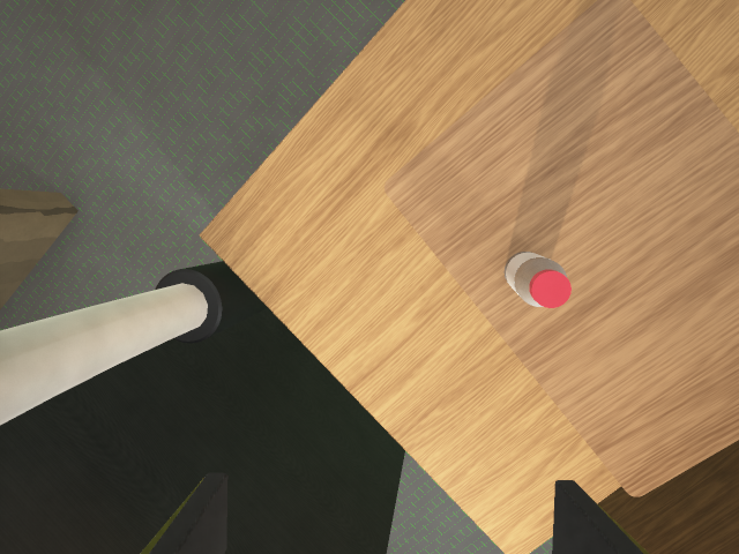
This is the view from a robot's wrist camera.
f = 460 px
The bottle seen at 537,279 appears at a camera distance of 0.4m.
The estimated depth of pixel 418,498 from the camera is 1.4m.
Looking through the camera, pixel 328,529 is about 0.8m away.
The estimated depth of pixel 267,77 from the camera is 1.3m.
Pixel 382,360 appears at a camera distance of 0.5m.
